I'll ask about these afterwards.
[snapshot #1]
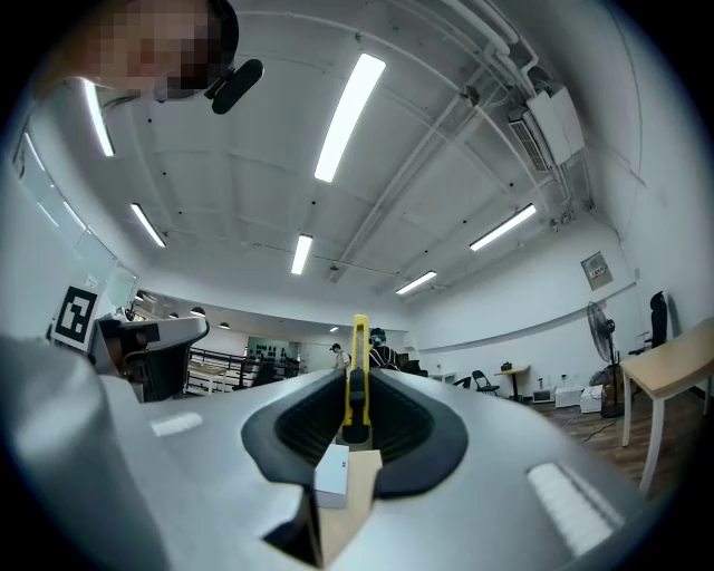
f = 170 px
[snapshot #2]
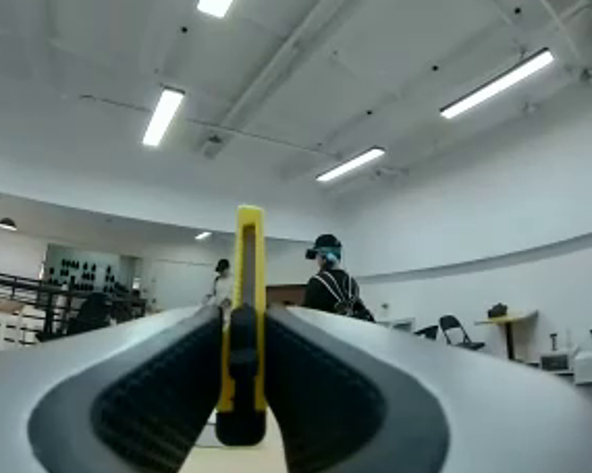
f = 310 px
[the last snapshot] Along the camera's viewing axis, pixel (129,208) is 4.19 m out.
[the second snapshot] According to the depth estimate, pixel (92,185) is 3.88 m from the camera.
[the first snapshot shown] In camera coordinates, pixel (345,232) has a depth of 3.40 m.
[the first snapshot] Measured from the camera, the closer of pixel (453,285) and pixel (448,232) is pixel (448,232).
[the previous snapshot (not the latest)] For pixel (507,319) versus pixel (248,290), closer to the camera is pixel (507,319).
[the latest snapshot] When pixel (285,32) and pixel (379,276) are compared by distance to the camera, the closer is pixel (285,32).
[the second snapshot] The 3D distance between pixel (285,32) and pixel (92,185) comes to 3.39 m.
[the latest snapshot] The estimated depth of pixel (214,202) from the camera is 5.02 m.
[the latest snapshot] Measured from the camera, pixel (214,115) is 4.07 m away.
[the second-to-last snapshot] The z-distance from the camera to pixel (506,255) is 3.08 m.
